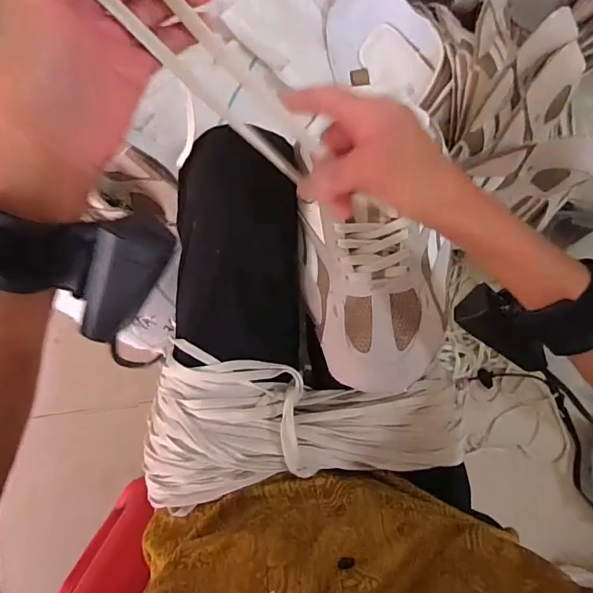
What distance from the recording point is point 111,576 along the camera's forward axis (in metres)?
0.532

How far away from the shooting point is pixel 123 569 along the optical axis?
0.541m

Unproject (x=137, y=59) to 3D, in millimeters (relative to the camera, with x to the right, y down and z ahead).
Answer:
(-84, -125, 236)

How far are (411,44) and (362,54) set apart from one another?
0.086m

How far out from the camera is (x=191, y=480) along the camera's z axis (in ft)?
1.292

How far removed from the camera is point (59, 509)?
73.4 centimetres

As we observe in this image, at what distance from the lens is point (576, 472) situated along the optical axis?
2.533ft

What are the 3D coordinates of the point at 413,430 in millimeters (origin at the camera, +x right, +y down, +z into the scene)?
(104, 119, 400)

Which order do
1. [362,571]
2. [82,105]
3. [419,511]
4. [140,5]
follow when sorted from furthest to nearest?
[419,511] → [362,571] → [140,5] → [82,105]

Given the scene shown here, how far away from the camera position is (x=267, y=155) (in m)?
0.301

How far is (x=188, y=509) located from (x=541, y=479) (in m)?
0.674

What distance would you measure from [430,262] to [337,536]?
0.785ft

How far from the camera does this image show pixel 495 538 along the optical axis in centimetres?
36.3

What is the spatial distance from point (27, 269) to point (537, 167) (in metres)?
0.625

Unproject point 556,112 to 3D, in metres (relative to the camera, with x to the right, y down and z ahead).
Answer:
(0.351, -0.248, 0.605)

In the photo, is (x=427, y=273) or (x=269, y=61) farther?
(x=269, y=61)

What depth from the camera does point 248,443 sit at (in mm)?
395

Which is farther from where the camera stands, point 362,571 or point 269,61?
point 269,61

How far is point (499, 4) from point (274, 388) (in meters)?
0.668

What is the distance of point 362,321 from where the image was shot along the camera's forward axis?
38.3cm

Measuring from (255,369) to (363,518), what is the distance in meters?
0.150

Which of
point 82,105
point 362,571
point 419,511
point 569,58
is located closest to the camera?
point 82,105

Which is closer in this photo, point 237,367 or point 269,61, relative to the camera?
point 237,367
